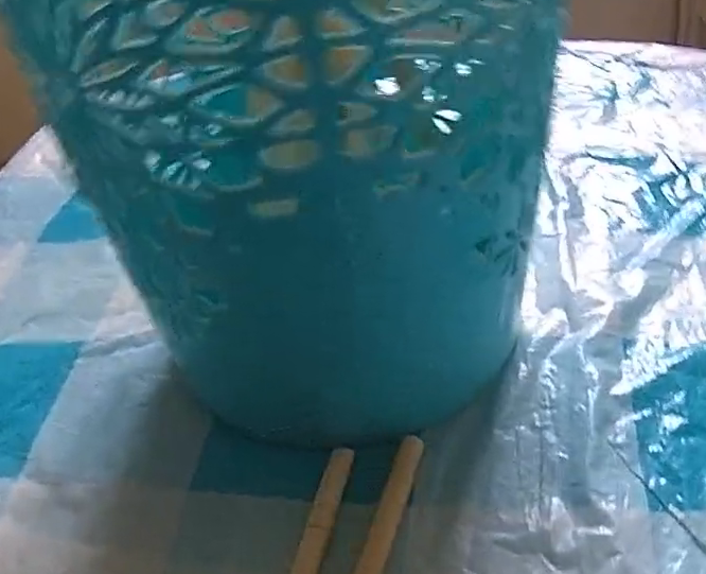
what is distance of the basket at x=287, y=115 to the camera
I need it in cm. Around 9.6cm
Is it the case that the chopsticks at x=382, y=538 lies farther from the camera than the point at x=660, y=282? Nope
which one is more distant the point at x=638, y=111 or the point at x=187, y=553 The point at x=638, y=111
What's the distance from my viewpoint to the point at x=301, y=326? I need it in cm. Around 12.9cm
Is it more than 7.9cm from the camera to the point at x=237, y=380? Yep
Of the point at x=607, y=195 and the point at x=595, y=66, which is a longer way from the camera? The point at x=595, y=66
